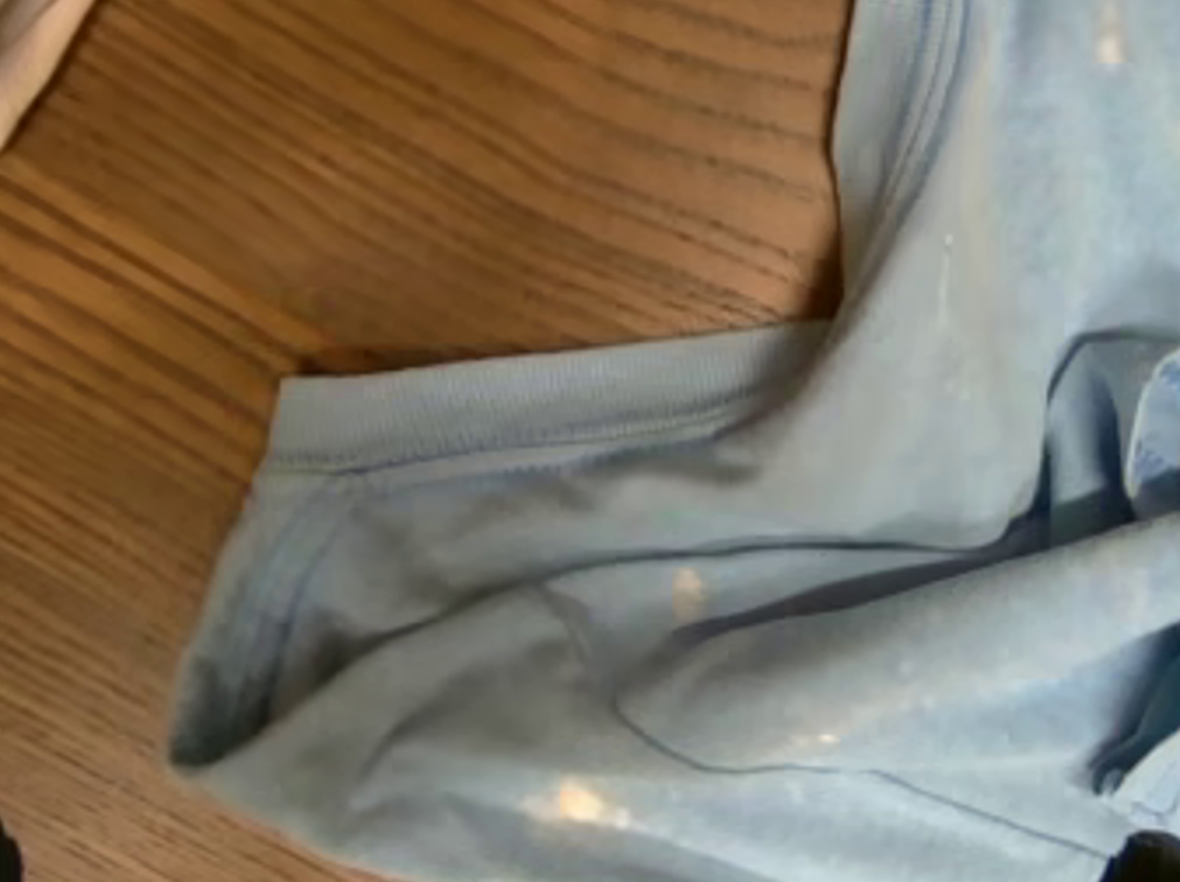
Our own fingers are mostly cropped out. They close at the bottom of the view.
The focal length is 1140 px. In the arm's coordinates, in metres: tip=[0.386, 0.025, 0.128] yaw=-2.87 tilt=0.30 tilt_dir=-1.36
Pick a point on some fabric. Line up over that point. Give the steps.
Fabric: at (737, 638)
Where the gripper would land: (546, 540)
Error right in the image ≈ 0.038 m
Error up in the image ≈ -0.018 m
Image right, in the arm's axes = (cos(yaw), sin(yaw)) = (cos(-2.87), sin(-2.87)) = (-0.963, -0.268)
Image up, in the arm's axes = (-sin(yaw), cos(yaw)) = (0.268, -0.963)
Move = error right * image right + error up * image up = 0.038 * (-0.963, -0.268) + (-0.018) * (0.268, -0.963) = (-0.041, 0.007) m
Target = tip + move = (0.386, 0.025) + (-0.041, 0.007) = (0.345, 0.032) m
Distance to move = sqrt((-0.041)^2 + 0.007^2) = 0.042 m
Lined up to begin with (within 0.02 m)? 0.042 >= 0.02, so no
